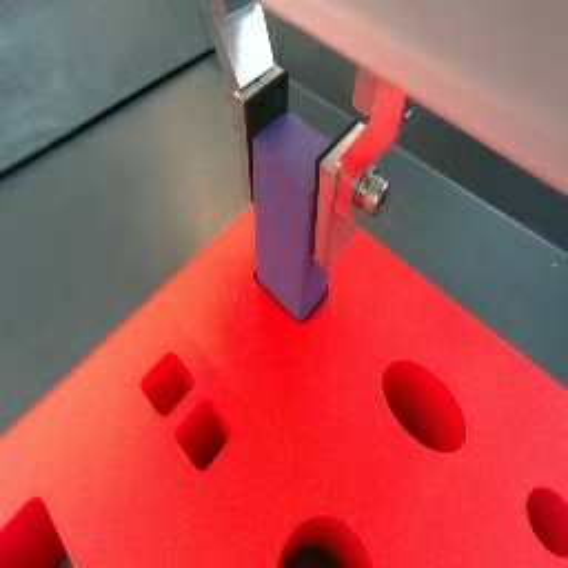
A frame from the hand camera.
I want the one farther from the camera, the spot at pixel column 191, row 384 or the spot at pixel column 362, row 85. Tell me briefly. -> The spot at pixel column 191, row 384 sits farther back.
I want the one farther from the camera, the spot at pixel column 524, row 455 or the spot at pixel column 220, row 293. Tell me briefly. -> The spot at pixel column 220, row 293 sits farther back.
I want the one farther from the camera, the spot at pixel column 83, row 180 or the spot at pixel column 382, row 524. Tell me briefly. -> The spot at pixel column 83, row 180 sits farther back.
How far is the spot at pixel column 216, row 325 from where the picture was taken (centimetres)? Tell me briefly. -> Looks like 16.7 cm.
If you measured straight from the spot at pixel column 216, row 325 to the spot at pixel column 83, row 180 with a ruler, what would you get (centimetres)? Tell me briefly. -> About 20.5 cm, straight-line.
